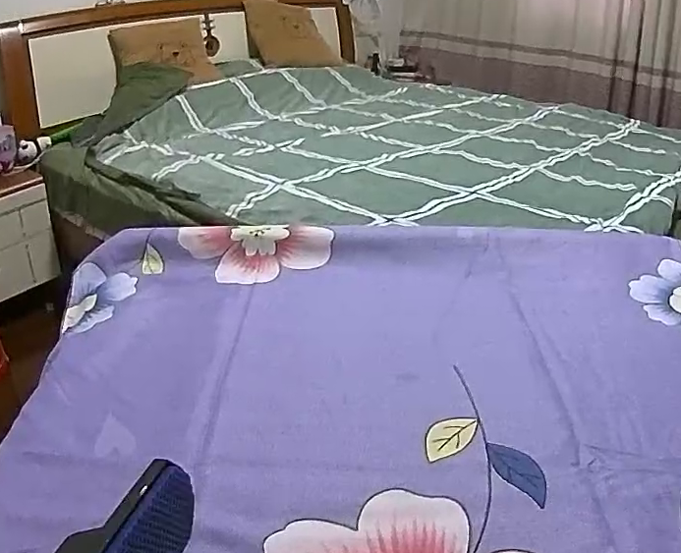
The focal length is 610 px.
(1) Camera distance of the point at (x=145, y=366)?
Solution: 47 cm
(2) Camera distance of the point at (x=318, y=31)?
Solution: 285 cm
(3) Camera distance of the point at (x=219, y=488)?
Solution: 35 cm
